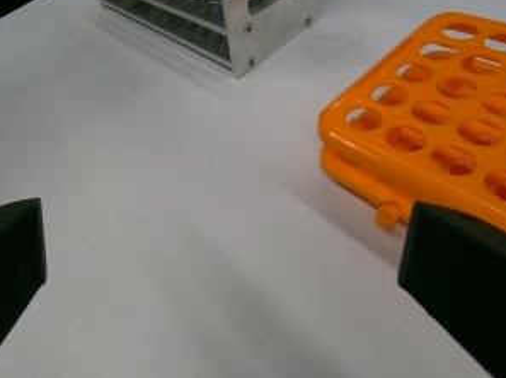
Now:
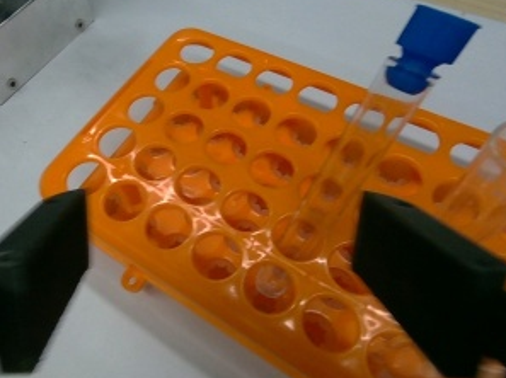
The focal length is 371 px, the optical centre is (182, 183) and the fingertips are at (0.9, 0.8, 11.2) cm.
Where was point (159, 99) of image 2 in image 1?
[427, 65]
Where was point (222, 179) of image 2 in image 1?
out of view
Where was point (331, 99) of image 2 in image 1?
out of view
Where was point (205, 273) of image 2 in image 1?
[502, 197]
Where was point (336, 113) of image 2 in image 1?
out of view
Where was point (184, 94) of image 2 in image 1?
[453, 62]
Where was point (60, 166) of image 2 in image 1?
[339, 108]
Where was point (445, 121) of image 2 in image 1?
out of view
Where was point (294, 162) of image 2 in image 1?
out of view
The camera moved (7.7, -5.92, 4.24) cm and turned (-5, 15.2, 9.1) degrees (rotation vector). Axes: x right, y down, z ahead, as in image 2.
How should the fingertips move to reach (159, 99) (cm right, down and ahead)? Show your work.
Match in image 1: (427, 65)
Lens distortion: small
Corrected for the turn = (427, 65) rotated by (5, -15.2, -9.1) degrees = (289, 18)
Disparity in x = 289 - 159 = 130 px
Pixels from centre = 289 - 182 = 107 px
Depth = (focal length × move right - pixels from centre × move ahead) / disparity = (371 × 7.7 - 107 × 4.24) / 130 = (2856.7 - 453.68) / 130 = 2403.02 / 130 = 18.5 cm
Right of the camera = (x - centre x) × depth / focal length = (159 - 182) × 18.5 / 371 = -1.1 cm
Down from the camera = (y - centre y) × depth / focal length = (99 - 183) × 18.5 / 371 = -4.2 cm
From the fingertips = (right, down, depth) - fingertips = (-1.1, -4.2, 18.5) - (0.9, 0.8, 11.2) = (-2.0, -5.0, 7.3) cm
Between the fingers? no
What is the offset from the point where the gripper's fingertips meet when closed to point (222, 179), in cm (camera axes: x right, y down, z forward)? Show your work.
Match in image 1: out of view, so can't triangulate
Estimated depth ≈ 15.5 cm
Right of the camera = (x - centre x) × depth / focal length = (222 - 182) × 15.5 / 371 = 1.7 cm
Down from the camera = (y - centre y) × depth / focal length = (179 - 183) × 15.5 / 371 = -0.2 cm
From the fingertips = (right, down, depth) - fingertips = (1.7, -0.2, 15.5) - (0.9, 0.8, 11.2) = (0.8, -1.0, 4.3) cm
Between the fingers? no
